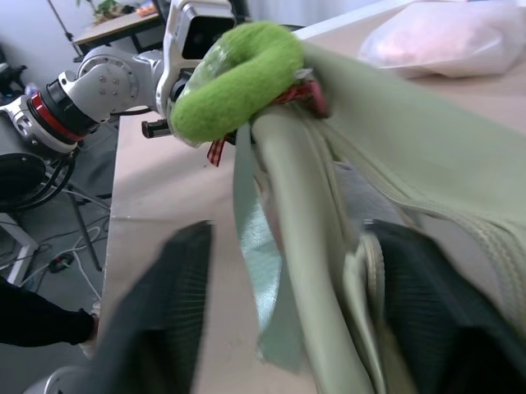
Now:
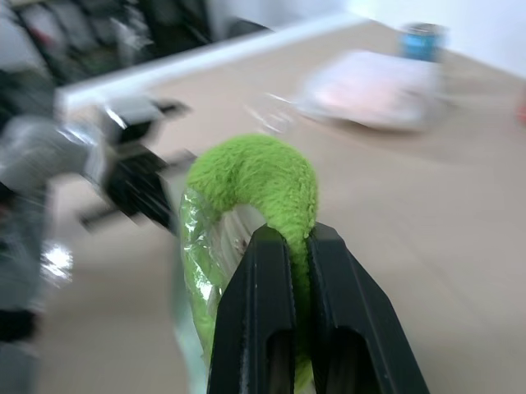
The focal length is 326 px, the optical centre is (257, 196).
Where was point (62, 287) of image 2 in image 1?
[126, 232]
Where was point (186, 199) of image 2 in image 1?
moved
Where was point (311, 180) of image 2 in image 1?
moved
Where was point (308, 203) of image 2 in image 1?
moved
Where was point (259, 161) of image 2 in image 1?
moved
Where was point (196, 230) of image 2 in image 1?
moved
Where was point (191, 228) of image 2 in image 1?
moved
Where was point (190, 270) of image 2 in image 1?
moved
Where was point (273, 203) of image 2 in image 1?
moved
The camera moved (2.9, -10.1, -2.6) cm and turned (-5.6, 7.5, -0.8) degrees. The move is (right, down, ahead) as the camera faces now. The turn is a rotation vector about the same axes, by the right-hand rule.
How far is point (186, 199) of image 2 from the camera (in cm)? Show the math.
In image 1: it moved, so can't triangulate
Depth by eye: about 10.9 cm
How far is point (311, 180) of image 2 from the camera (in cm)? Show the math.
In image 1: it moved, so can't triangulate
Depth by eye: about 9.2 cm
